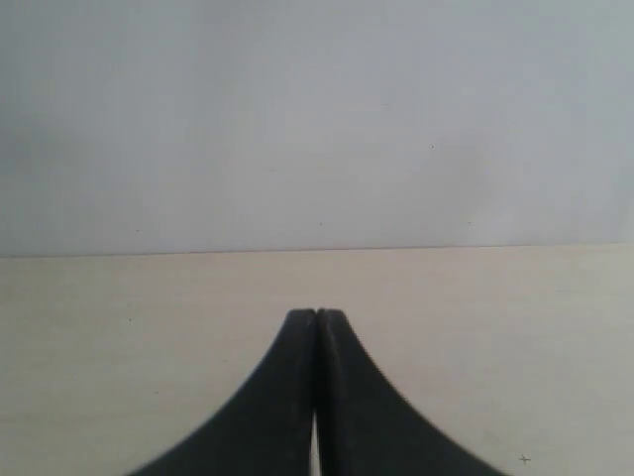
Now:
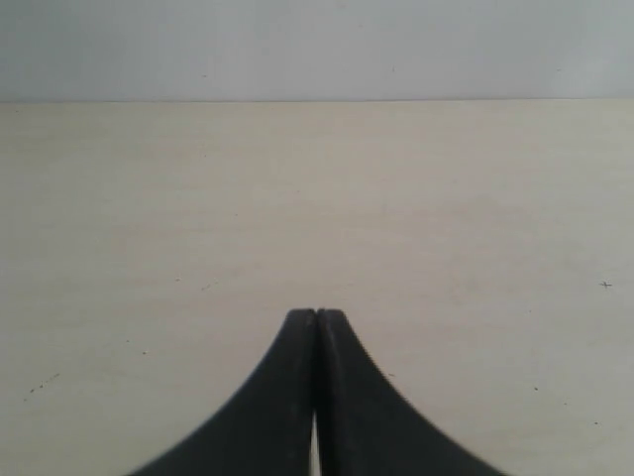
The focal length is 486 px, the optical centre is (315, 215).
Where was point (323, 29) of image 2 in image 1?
[255, 186]
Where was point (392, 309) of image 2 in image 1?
out of view
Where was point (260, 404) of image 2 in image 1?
on the gripper
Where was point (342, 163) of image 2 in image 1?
[271, 321]
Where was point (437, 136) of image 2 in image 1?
[363, 288]
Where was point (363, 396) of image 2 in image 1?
on the gripper
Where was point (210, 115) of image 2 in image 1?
[140, 268]
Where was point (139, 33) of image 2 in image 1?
[72, 190]
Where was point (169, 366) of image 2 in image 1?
out of view
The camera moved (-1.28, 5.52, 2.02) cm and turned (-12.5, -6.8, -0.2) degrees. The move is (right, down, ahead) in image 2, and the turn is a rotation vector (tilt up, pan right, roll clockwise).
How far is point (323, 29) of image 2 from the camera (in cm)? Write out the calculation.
Same point in image 1: (255, 186)
Lens distortion: small
Without the rotation = (255, 186) rotated by (12.5, 6.8, 0.2) degrees = (312, 77)
Shift in y = 77 - 29 = 48 px
Pixels from centre = 77 - 215 = -138 px
Depth = (focal length * move down - pixels from centre * move ahead) / shift = (486 * 5.52 - (-138) * 2.02) / 48 = (2682.72 - (-278.76)) / 48 = 2961.48 / 48 = 61.7 cm
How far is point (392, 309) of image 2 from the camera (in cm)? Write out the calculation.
Same point in image 1: out of view, so can't triangulate
Depth ≈ 36.3 cm
